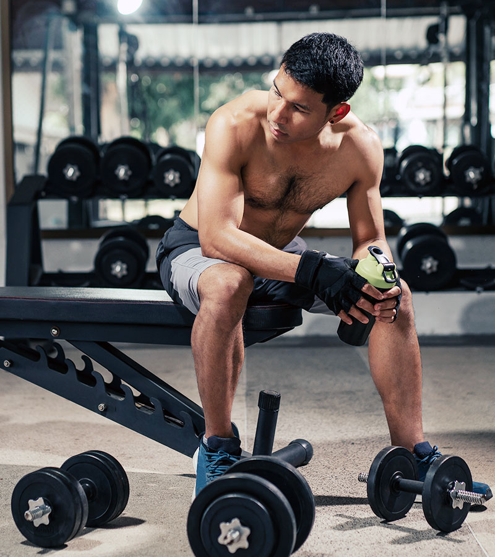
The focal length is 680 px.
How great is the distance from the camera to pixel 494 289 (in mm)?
3576

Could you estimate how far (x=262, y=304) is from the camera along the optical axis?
1.72m

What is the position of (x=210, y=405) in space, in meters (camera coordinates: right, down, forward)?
(-0.08, 0.29, 1.56)

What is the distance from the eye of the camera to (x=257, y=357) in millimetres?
3562

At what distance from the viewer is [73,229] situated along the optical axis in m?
4.17

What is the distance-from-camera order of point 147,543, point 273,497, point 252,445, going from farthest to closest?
point 252,445 > point 147,543 > point 273,497

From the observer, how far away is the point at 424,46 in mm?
4250

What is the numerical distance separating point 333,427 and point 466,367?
3.90 ft

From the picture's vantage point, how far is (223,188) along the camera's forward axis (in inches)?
67.4

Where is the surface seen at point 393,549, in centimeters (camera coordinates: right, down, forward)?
(31, 58, 145)

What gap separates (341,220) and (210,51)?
135 centimetres

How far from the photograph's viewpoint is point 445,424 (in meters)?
2.38

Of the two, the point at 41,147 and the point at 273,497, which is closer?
the point at 273,497

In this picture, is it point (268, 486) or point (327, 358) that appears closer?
point (268, 486)

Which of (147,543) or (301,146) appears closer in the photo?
(147,543)

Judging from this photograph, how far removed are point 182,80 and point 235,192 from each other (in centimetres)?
276

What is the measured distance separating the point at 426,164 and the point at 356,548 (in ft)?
8.26

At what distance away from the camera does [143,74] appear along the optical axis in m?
4.29

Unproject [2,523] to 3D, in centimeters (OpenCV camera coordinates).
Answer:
(-57, 57, 159)

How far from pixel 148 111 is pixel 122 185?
987 millimetres

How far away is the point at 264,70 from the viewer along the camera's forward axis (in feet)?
14.3

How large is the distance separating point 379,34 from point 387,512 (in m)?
3.42

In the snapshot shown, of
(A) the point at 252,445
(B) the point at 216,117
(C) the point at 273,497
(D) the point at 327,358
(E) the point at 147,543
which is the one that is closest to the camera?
(C) the point at 273,497
